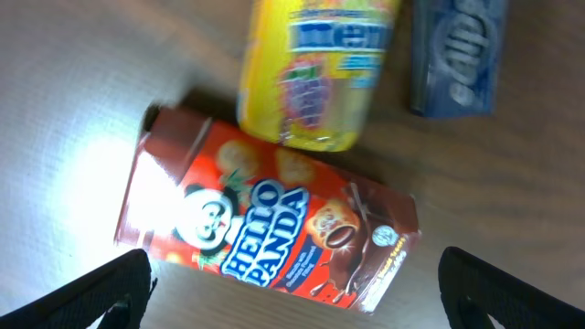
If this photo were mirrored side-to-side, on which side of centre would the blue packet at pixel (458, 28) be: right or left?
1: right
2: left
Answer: 2: left
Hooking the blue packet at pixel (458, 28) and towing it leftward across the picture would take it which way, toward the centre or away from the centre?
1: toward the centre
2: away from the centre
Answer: 1: toward the centre
